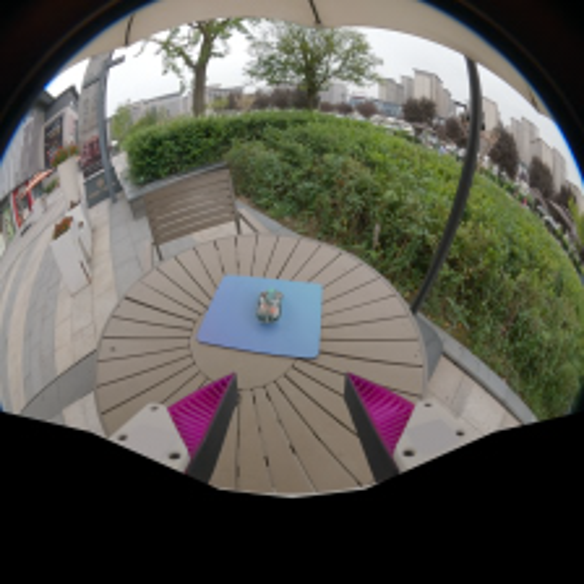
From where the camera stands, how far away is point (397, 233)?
1.531m

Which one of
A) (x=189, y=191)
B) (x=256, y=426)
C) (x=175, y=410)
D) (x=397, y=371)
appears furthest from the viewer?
(x=189, y=191)

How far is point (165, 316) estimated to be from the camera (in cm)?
49.3

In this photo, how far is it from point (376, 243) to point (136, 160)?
3.205 meters

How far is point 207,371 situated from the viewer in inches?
15.99

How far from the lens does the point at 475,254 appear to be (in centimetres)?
115.1

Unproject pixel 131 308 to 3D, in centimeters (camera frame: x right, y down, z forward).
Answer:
(-43.3, 4.8, 50.1)

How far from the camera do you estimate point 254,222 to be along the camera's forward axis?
1097mm

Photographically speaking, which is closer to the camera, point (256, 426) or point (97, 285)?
point (256, 426)

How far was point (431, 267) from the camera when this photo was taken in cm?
85.1

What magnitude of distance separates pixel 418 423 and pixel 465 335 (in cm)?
174.6

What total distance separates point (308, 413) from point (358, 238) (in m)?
1.758

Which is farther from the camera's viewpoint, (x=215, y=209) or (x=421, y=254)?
(x=421, y=254)

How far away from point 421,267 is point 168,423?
1.785 meters

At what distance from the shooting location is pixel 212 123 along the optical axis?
2570 mm

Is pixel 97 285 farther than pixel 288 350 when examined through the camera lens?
Yes

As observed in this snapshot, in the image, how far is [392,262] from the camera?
64.02 inches

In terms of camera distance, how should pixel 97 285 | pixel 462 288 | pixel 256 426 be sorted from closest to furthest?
pixel 256 426 → pixel 462 288 → pixel 97 285

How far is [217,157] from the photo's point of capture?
298.1 centimetres

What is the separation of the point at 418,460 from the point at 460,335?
5.770 ft

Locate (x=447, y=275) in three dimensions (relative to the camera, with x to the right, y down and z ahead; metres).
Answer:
(1.062, -0.111, 1.301)

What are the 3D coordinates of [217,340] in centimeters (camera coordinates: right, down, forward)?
(-15.6, 10.3, 45.4)

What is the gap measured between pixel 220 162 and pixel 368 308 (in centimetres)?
338.9
